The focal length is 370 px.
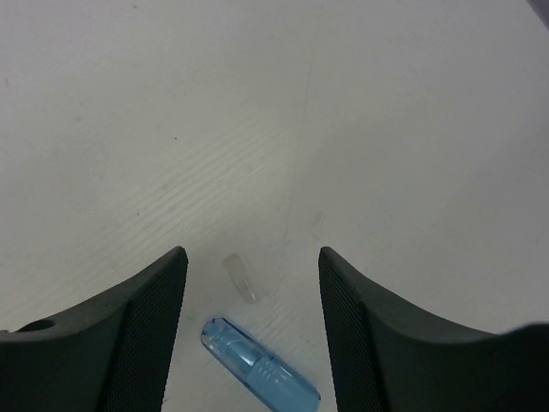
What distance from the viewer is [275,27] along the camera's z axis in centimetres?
25.6

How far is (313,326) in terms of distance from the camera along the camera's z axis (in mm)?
240

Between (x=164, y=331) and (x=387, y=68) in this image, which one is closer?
(x=164, y=331)

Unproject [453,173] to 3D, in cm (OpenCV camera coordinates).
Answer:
(13.1, -2.4, 27.2)

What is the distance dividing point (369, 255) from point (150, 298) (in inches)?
7.04

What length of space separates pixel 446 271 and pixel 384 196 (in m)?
0.07

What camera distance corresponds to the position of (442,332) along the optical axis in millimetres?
71

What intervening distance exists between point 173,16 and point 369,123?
0.494 ft

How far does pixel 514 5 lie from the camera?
300mm

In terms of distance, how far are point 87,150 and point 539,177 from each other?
0.33 metres

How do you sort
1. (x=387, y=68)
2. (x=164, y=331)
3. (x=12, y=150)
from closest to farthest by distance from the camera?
(x=164, y=331)
(x=12, y=150)
(x=387, y=68)

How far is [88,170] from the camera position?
22.2 cm

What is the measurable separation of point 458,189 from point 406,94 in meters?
0.08

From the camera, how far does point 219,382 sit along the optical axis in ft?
0.73

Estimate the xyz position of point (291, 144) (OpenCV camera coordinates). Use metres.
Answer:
(0.011, -0.041, 0.249)

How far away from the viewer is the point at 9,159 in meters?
0.21

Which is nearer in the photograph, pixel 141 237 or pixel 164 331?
pixel 164 331

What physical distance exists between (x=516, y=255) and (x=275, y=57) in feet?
0.75

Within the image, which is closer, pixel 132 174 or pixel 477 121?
pixel 132 174

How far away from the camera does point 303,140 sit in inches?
9.89

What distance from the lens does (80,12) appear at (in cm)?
23.0

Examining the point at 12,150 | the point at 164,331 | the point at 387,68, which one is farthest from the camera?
the point at 387,68

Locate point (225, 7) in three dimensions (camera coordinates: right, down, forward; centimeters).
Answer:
(-3.3, -13.4, 25.0)
